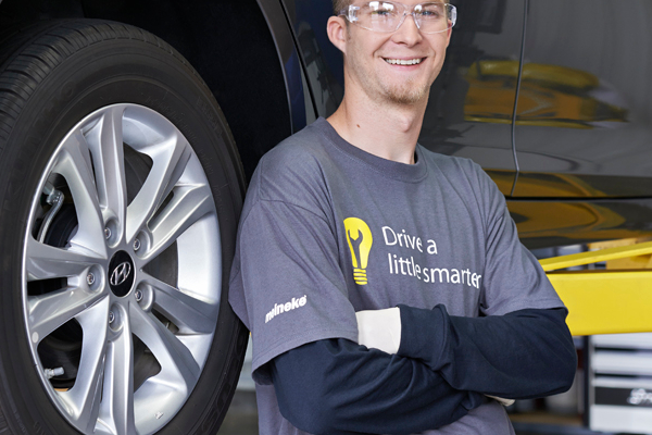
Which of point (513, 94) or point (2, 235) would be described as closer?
point (2, 235)

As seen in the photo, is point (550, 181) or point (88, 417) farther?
point (550, 181)

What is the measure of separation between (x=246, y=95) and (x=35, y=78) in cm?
48

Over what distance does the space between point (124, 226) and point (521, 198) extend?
912 millimetres

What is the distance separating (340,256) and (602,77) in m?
0.86

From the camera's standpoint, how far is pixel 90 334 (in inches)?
52.8

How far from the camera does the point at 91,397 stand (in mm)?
1330

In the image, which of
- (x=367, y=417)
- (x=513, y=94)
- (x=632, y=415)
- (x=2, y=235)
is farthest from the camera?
(x=632, y=415)

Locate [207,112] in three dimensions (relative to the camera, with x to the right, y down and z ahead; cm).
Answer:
(-17, -15, 149)

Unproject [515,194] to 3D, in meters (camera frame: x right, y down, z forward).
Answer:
(0.35, -0.04, 2.01)

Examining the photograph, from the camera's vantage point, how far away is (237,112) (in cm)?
169

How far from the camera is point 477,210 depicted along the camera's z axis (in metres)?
1.74

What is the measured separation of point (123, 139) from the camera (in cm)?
142

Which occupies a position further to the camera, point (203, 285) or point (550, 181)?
point (550, 181)

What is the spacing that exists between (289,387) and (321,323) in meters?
0.10

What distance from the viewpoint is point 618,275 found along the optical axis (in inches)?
82.0

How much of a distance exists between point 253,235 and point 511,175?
671 mm

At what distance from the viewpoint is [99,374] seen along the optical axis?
1.34 meters

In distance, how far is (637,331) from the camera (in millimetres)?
2142

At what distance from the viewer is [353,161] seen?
1.62 metres

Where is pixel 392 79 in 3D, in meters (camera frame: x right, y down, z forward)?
(0.10, -0.20, 1.56)

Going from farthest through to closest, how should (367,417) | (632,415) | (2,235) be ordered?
(632,415), (367,417), (2,235)

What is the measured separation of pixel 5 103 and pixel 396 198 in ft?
2.18
